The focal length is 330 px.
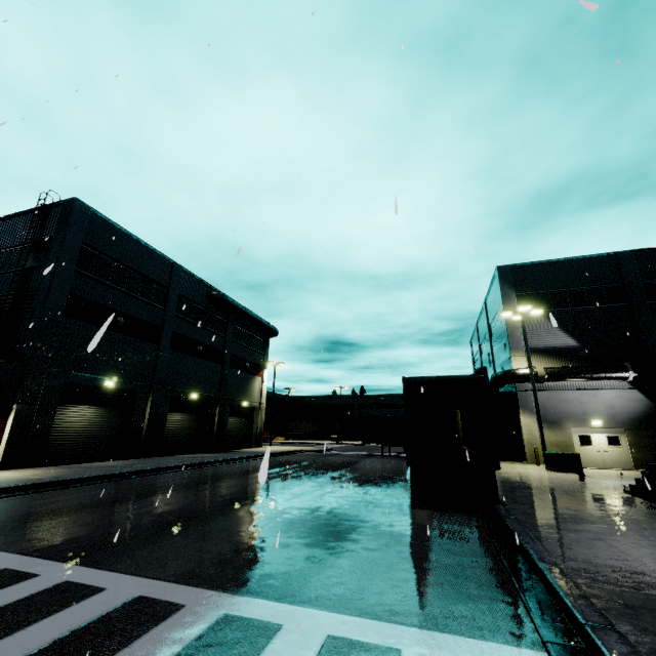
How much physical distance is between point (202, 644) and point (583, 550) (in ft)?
20.9

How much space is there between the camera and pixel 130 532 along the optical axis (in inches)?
291

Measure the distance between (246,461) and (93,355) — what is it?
12.2 meters

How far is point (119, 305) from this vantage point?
21812 millimetres

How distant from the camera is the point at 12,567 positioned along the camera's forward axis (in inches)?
216

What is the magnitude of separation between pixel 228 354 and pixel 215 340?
2.08 metres

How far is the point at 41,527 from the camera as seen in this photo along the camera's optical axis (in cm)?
767

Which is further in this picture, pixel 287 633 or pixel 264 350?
pixel 264 350

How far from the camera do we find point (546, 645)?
356cm

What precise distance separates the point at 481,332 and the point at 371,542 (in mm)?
36609

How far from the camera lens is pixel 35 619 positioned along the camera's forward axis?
4.01 metres

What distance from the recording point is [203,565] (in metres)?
5.68

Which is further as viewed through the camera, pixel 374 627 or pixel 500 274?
pixel 500 274

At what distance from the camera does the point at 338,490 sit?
13.0m

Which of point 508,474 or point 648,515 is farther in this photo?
point 508,474

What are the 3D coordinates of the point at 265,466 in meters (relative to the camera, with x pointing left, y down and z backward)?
(0.22, 0.50, -1.18)

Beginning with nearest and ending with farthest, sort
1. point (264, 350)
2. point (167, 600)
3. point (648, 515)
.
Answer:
1. point (167, 600)
2. point (648, 515)
3. point (264, 350)

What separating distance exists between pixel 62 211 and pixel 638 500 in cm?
2978

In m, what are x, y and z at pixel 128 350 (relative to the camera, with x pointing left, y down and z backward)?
(13.50, 1.49, -22.22)

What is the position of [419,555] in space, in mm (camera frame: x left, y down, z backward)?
(-1760, 4356, -6293)

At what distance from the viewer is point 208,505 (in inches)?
396

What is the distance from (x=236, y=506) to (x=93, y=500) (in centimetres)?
476

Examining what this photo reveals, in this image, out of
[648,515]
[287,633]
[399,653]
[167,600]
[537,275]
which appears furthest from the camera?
[537,275]
